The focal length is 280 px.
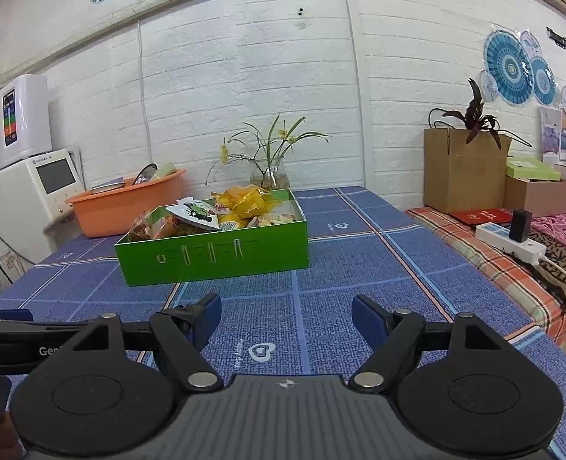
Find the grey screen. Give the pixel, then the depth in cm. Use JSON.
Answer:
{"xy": [55, 175], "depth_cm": 68.0}

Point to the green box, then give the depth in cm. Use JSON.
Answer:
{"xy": [218, 255], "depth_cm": 37.4}

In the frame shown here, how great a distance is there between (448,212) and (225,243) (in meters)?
0.674

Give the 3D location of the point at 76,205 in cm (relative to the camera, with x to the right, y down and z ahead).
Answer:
(-53.4, -6.3, 58.9)

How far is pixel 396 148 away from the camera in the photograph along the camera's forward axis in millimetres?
822

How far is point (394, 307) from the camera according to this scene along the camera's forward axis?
0.928 ft

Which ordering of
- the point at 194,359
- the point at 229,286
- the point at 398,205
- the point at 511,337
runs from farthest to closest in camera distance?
1. the point at 398,205
2. the point at 229,286
3. the point at 511,337
4. the point at 194,359

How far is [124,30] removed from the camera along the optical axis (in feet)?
2.153

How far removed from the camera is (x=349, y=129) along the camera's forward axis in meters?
0.804

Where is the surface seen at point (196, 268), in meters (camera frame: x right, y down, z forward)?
(-0.121, 0.053, 0.378)

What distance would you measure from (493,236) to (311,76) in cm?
65.5

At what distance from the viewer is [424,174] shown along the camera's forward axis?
2.775 ft

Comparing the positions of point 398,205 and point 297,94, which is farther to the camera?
point 398,205

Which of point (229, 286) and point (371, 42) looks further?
point (371, 42)

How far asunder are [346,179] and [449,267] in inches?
21.97

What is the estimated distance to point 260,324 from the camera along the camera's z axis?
0.287 m

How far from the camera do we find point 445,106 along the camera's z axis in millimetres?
769

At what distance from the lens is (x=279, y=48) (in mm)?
716

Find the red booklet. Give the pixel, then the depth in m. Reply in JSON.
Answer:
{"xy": [480, 215], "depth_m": 0.683}

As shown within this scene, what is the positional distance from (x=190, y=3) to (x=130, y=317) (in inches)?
35.16
